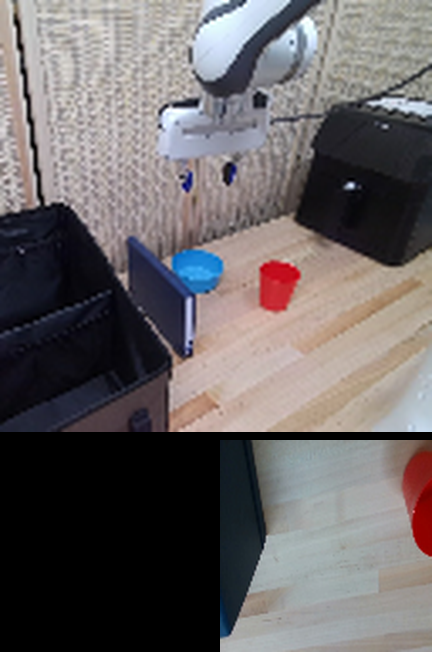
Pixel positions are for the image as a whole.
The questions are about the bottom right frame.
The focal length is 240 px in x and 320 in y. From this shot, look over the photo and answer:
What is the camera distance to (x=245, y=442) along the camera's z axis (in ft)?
0.98

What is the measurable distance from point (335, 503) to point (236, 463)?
14.1cm

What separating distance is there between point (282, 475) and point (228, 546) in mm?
124

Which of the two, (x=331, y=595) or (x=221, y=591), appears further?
(x=331, y=595)

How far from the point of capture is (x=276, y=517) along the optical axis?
1.162 ft

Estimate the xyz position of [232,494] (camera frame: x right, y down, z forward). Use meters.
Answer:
(-0.102, -0.042, 0.260)

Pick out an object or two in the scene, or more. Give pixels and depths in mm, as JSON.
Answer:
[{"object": "book", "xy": [230, 524], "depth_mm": 251}]

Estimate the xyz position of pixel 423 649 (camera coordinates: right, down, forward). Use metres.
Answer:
(0.181, 0.143, 0.440)

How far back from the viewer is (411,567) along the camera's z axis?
0.38 metres

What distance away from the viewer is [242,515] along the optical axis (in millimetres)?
282

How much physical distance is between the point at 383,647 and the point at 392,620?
0.05m

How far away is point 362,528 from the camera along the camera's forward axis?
0.36m

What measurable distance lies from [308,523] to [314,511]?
0.02m

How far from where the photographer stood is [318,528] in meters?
0.36

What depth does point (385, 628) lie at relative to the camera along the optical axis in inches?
16.73

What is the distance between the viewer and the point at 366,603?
1.337 ft

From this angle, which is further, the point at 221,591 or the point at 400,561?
the point at 400,561
